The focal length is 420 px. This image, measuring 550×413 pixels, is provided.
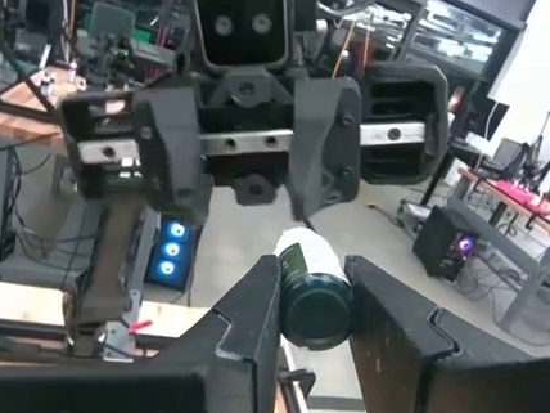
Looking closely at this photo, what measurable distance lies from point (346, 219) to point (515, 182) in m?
1.519

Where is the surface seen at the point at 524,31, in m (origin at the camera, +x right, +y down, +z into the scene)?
(2.958, -2.067, 4.872)

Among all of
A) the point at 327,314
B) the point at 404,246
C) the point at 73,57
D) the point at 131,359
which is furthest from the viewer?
the point at 404,246

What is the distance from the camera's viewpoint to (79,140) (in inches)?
8.04

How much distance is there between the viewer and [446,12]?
16.216ft

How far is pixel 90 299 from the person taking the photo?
63.9cm

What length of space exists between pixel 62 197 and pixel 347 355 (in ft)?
6.257

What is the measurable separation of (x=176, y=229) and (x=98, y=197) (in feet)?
6.401

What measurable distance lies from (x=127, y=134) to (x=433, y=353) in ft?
0.612

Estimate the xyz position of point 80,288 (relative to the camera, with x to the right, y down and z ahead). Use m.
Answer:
(-0.296, 0.125, 0.639)

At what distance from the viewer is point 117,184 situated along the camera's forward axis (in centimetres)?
22.2

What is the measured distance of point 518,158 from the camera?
360.7 centimetres

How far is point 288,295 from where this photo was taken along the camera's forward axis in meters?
0.089

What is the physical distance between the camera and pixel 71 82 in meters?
2.040

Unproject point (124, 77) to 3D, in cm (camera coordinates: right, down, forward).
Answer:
(-82.0, -69.8, 228.1)

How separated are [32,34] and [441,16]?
14.407 ft

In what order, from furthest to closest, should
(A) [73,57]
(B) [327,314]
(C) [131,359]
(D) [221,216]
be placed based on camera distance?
(D) [221,216]
(A) [73,57]
(C) [131,359]
(B) [327,314]

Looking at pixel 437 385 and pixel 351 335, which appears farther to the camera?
pixel 351 335

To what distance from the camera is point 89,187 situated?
21.8 cm

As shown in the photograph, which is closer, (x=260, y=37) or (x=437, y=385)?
(x=437, y=385)

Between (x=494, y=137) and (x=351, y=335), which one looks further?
(x=494, y=137)

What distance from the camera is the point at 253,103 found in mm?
206

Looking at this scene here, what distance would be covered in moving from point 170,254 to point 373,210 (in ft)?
9.749
